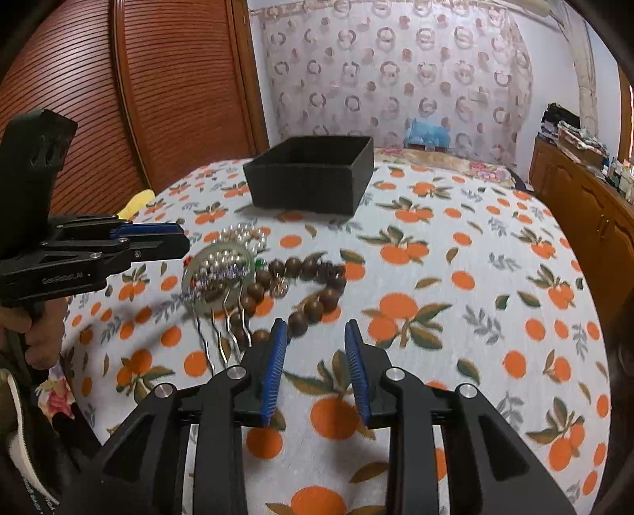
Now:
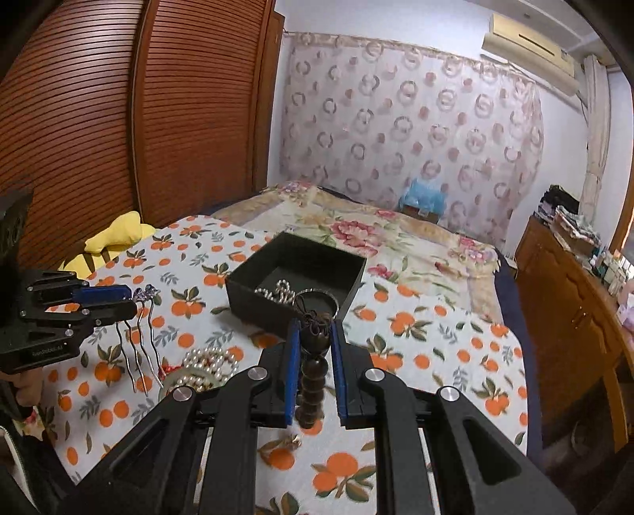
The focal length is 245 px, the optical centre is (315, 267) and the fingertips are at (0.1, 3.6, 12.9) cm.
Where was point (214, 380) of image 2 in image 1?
[244, 249]
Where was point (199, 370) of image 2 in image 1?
[226, 243]
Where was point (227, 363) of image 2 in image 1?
[254, 240]
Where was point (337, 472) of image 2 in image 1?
[394, 315]
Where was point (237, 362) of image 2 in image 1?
[265, 236]
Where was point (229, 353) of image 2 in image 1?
[256, 229]
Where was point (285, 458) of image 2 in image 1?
[329, 309]
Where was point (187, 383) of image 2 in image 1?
[214, 262]
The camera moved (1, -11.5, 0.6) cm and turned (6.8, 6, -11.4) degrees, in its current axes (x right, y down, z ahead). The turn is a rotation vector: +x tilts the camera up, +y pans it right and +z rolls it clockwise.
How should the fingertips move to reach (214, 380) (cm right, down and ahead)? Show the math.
In image 1: (244, 249)
Lens distortion: too large to triangulate
Depth: about 19.9 cm
Right of the camera: about -9.5 cm
Down from the camera: about 10.6 cm
Offset = (right, down, depth) - fingertips = (-9.5, 10.6, 19.9) - (0.1, 3.6, 12.9) = (-9.6, 7.0, 7.0) cm
Would closing now pinch that exact spot? no
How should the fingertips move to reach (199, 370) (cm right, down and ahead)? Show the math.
In image 1: (226, 243)
Lens distortion: too large to triangulate
Depth: about 20.1 cm
Right of the camera: about -11.2 cm
Down from the camera: about 10.0 cm
Offset = (right, down, depth) - fingertips = (-11.2, 10.0, 20.1) - (0.1, 3.6, 12.9) = (-11.3, 6.4, 7.2) cm
Would closing now pinch that exact spot? no
